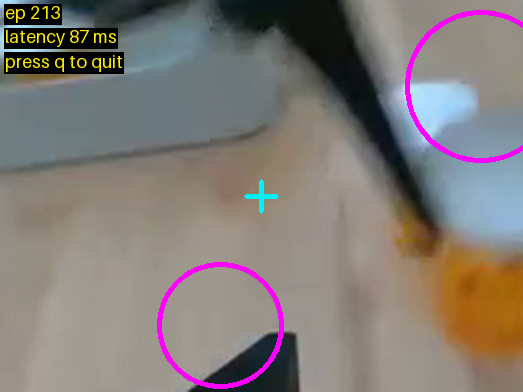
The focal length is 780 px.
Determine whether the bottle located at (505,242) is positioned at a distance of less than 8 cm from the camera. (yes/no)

no

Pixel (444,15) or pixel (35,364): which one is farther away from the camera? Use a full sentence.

Of pixel (444,15) and pixel (35,364), the one farther from the camera is pixel (444,15).

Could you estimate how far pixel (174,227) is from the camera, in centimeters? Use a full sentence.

Pixel (174,227) has a depth from the camera of 39.7 cm.

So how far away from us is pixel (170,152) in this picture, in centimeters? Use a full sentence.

Along the camera's viewing axis, pixel (170,152) is 44.2 cm out.

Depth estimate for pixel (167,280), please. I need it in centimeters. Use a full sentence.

Looking through the camera, pixel (167,280) is about 37.3 cm away.

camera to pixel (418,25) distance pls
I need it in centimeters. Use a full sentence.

Measured from the camera, pixel (418,25) is 48.5 cm away.

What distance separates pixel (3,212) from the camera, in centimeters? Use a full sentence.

In this image, the depth of pixel (3,212) is roughly 43.6 cm.

